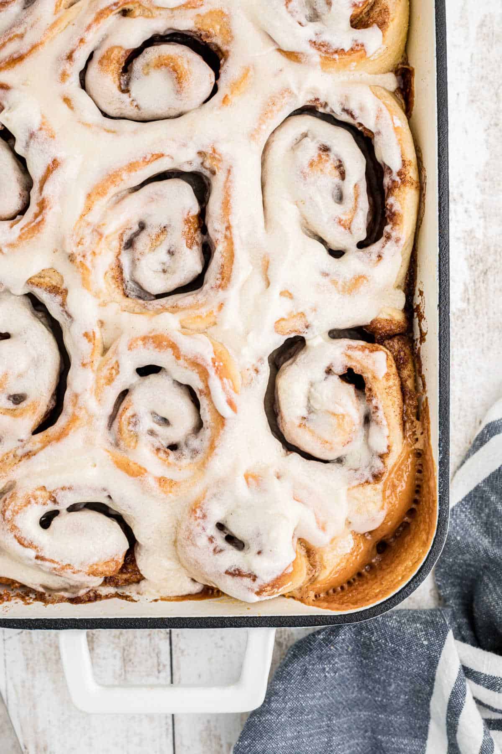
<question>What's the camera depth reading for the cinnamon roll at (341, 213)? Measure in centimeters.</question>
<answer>46.4 cm</answer>
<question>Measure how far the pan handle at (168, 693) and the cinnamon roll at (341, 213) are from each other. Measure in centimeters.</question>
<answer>23.5 cm</answer>
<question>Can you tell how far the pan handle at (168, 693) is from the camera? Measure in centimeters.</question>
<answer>50.7 cm</answer>
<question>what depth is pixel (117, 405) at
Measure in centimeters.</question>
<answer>47.1 cm</answer>
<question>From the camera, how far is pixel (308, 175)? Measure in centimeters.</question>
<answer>46.2 cm</answer>
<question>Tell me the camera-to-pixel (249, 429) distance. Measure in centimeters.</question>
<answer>46.6 cm</answer>
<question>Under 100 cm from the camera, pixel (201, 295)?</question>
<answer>yes</answer>
